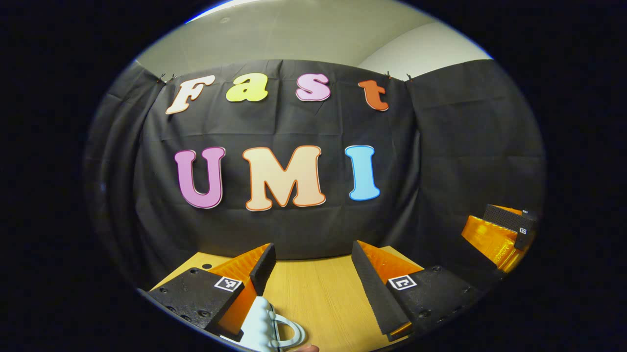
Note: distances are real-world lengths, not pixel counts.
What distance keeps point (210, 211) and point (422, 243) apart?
44.74 inches

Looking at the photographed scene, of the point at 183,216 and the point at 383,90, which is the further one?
the point at 383,90

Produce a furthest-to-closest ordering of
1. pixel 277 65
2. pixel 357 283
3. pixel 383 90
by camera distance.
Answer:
pixel 383 90, pixel 277 65, pixel 357 283

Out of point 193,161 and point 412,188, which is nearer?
point 193,161

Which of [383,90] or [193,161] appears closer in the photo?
[193,161]

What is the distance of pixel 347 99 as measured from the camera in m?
0.678

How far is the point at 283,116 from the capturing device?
62.6 cm

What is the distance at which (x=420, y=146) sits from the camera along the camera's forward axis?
0.743 m

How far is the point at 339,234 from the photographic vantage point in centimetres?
68.9

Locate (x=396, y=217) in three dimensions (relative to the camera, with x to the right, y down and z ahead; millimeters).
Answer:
(459, 246, 760)

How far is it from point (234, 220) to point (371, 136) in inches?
30.85

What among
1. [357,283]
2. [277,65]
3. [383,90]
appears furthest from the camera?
[383,90]

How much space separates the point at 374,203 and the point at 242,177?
0.620m

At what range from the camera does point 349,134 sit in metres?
0.696

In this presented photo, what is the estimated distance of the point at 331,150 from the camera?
2.215 feet

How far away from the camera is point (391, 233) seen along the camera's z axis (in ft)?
2.500

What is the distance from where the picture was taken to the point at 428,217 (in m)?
0.678

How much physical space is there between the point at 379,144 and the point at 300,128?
0.399 m

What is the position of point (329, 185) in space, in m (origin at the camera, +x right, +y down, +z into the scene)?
(0.073, 0.033, 0.678)

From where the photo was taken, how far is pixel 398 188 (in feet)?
2.434

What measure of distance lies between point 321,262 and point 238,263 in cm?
68.7

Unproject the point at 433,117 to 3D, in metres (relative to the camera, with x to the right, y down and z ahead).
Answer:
(0.745, -0.435, 0.682)

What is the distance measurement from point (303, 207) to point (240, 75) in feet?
2.636
